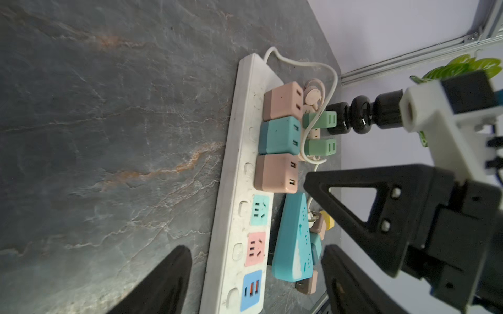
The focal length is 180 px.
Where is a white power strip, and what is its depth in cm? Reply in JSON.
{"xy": [228, 297], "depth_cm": 17.5}
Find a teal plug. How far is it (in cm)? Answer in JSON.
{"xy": [280, 131], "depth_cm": 20.6}
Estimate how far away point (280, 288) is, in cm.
30.0
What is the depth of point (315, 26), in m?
0.491
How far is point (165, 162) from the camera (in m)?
0.164
